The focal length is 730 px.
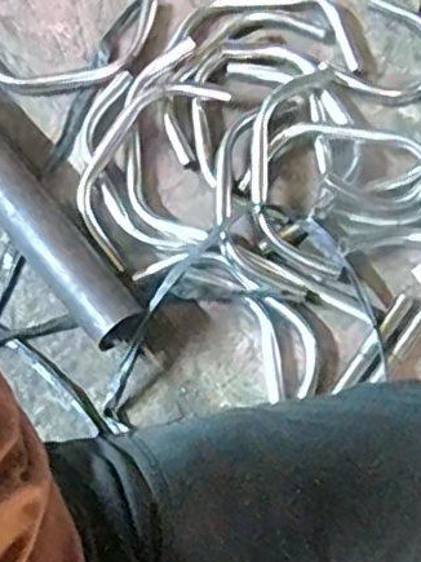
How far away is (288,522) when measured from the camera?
448mm

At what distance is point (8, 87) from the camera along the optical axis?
2.748ft

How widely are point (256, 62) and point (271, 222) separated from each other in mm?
189

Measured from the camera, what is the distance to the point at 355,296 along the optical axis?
0.74m

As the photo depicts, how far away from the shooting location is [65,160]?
31.90 inches

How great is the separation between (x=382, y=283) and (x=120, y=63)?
1.256ft

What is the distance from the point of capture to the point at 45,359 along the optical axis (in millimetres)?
750

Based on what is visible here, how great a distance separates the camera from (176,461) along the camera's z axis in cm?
45.9

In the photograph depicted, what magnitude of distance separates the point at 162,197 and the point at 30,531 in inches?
21.97

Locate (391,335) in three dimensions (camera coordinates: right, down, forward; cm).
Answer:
(18.4, 5.5, 73.1)

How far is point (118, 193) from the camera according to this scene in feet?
2.63

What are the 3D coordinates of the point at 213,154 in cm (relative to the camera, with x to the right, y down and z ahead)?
(0.4, -13.8, 80.4)

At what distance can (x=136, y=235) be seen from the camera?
0.79 metres

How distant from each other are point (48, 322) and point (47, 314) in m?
0.01

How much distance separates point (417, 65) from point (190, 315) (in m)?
0.38

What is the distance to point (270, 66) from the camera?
0.83 m

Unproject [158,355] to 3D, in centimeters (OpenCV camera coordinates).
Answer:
(-5.4, 7.8, 75.6)

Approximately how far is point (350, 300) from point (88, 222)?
0.936ft
